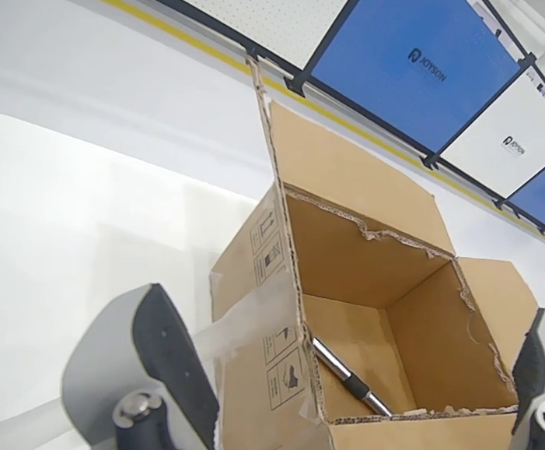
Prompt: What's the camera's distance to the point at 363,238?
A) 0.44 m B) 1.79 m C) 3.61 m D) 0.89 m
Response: A) 0.44 m

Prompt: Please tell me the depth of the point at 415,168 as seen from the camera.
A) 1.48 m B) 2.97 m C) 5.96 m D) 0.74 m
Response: B) 2.97 m

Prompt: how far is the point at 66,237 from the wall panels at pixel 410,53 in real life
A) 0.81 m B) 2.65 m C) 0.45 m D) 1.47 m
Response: B) 2.65 m

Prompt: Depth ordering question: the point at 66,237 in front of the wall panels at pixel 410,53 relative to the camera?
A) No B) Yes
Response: B) Yes

